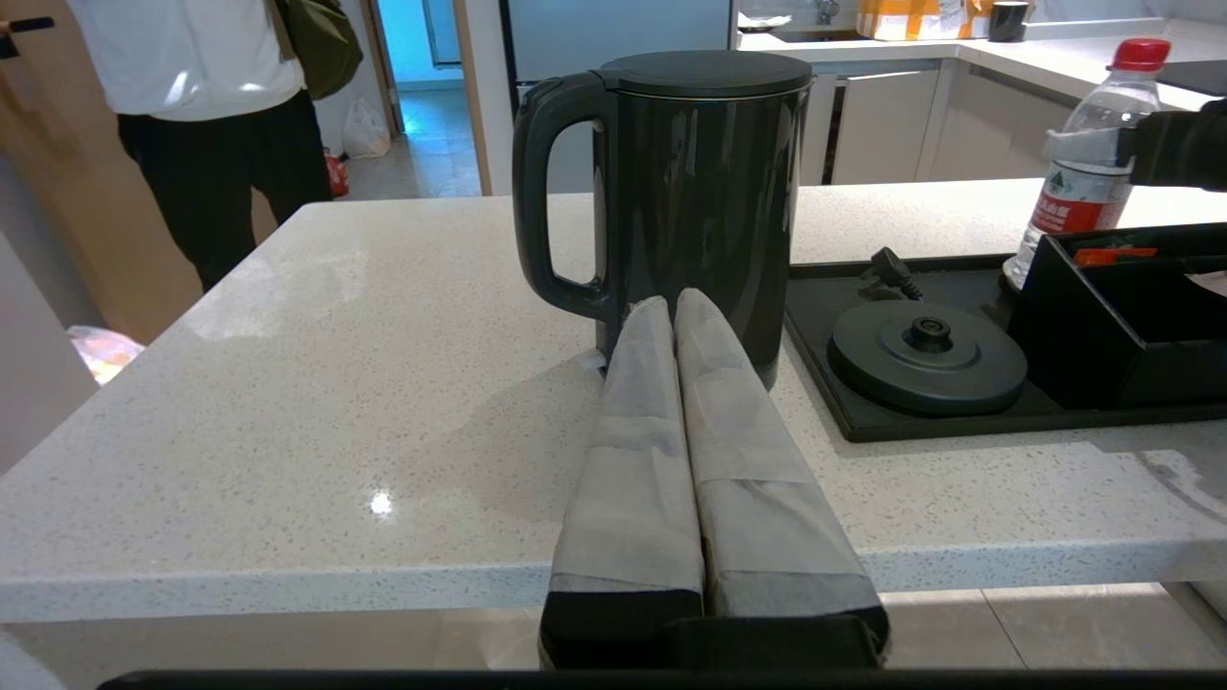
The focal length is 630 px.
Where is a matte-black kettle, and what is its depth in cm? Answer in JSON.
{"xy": [696, 111], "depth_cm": 33.8}
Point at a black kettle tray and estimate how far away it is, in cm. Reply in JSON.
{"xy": [956, 279], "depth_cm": 61.6}
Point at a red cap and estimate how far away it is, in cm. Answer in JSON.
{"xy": [1144, 51], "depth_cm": 46.8}
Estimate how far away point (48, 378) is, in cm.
162.8
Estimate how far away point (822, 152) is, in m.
2.135
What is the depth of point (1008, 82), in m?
1.732
